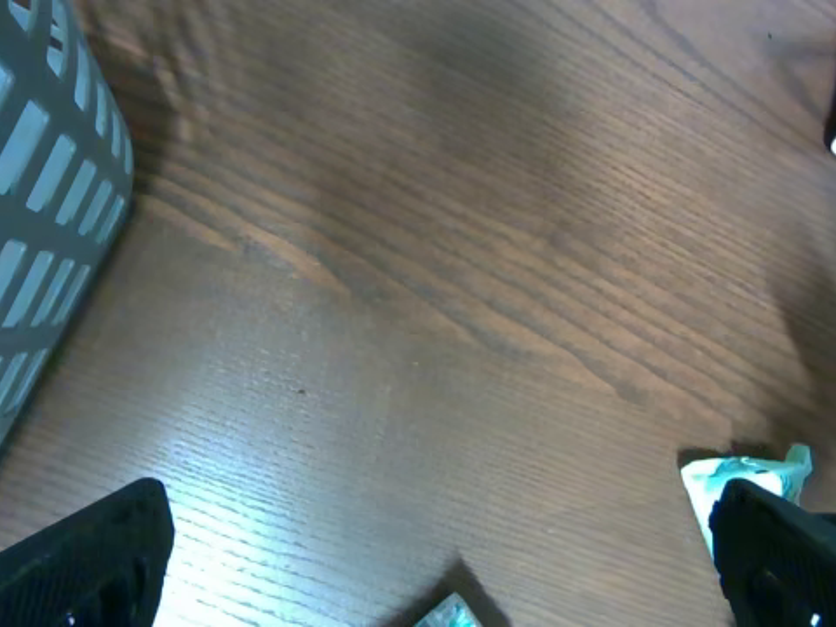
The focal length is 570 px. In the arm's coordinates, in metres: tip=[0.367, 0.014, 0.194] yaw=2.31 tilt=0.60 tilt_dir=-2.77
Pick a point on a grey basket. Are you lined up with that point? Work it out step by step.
Grey basket: at (4, 155)
Where the gripper would land if lowered straight down: (339, 414)
Offset right in the image ~ -0.093 m
Offset up in the image ~ 0.074 m
Image right, in the arm's axes = (cos(yaw), sin(yaw)) = (cos(2.31), sin(2.31)) = (-0.674, 0.739)
Image up, in the arm's axes = (-sin(yaw), cos(yaw)) = (-0.739, -0.674)
Move = offset right * image right + offset up * image up = -0.093 * (-0.674, 0.739) + 0.074 * (-0.739, -0.674) = (0.008, -0.119) m
Goal = tip + move = (0.367, 0.014) + (0.008, -0.119) = (0.375, -0.105) m
Distance to move = sqrt(0.008**2 + (-0.119)**2) = 0.119 m
Lined up (within 0.02 m)? 0.119 >= 0.02, so no
